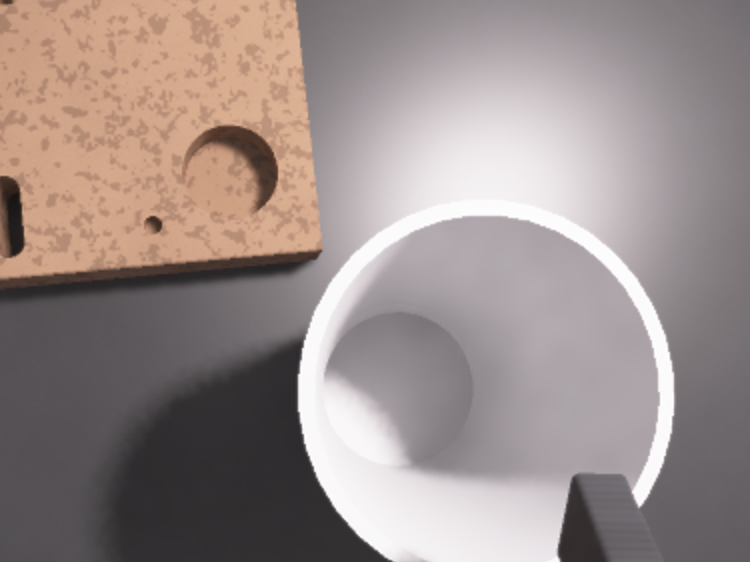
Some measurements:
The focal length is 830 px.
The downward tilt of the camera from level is 78 degrees.
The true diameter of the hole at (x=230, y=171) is 3 cm.
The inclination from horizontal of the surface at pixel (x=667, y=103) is 0 degrees.
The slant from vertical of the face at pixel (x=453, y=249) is 7 degrees.
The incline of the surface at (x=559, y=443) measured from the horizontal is 83 degrees.
